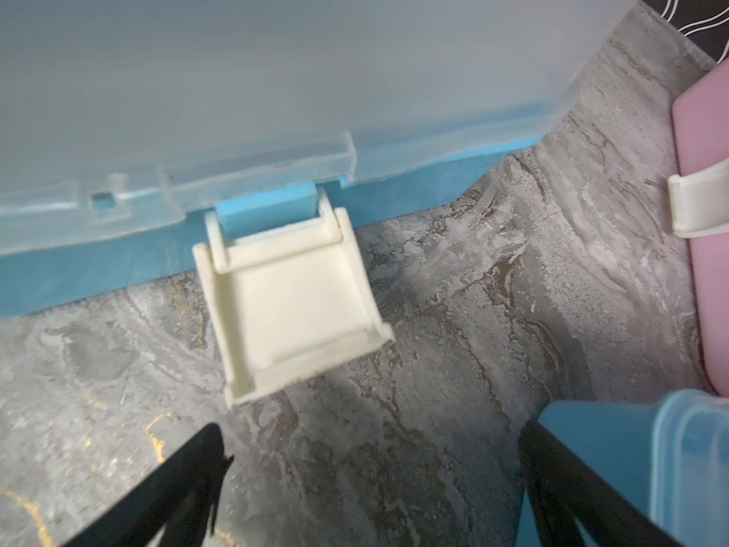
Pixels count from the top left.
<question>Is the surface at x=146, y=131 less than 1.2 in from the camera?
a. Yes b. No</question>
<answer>b</answer>
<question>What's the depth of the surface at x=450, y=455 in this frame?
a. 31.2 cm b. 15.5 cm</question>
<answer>b</answer>
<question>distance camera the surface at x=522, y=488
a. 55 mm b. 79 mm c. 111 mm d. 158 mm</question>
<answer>d</answer>
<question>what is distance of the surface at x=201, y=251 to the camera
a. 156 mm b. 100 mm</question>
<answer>b</answer>
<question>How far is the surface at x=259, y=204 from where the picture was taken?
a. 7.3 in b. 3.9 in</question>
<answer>b</answer>
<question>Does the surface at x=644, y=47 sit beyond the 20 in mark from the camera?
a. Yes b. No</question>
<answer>b</answer>
